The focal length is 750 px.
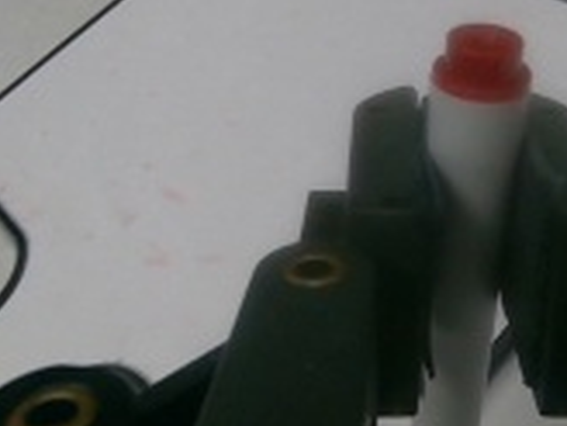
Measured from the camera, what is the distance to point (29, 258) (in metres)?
0.237

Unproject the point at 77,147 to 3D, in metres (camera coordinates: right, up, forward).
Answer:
(-0.066, 0.022, 0.256)

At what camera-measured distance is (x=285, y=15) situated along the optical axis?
0.255 m

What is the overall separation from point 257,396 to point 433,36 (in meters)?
0.185

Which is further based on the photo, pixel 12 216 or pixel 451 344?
pixel 12 216

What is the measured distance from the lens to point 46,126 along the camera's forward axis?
0.268m

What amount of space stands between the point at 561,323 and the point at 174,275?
148 millimetres

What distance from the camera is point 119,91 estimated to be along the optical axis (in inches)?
10.41

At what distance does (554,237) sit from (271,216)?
0.140m

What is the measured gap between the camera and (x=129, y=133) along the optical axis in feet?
0.825

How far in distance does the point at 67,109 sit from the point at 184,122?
5.0cm

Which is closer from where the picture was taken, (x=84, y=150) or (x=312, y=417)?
(x=312, y=417)

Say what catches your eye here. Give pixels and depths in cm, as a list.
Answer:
- marker (471, 171): 8.8 cm
- whiteboard (236, 116): 23.7 cm

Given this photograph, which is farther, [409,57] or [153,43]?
[153,43]

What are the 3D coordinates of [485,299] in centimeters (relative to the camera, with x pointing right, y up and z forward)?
(2.6, -1.1, 9.7)

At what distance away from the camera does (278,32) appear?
0.252 metres

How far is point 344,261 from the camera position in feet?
0.243

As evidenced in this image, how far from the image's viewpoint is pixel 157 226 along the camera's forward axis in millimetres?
224
